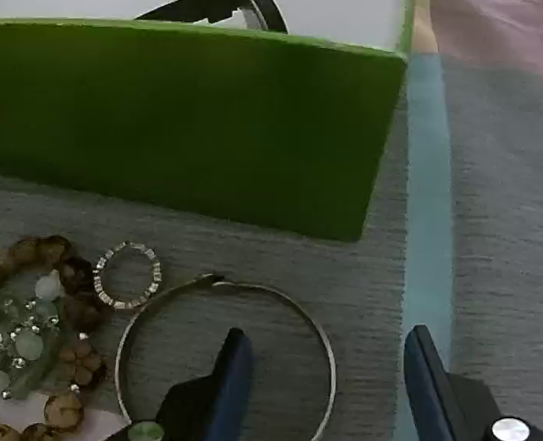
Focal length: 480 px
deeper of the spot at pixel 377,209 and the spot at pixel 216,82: The spot at pixel 377,209
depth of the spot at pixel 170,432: 3 inches
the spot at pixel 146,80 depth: 4 inches
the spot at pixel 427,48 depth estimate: 8 inches
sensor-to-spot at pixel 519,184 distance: 6 inches
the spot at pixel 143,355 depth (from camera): 5 inches
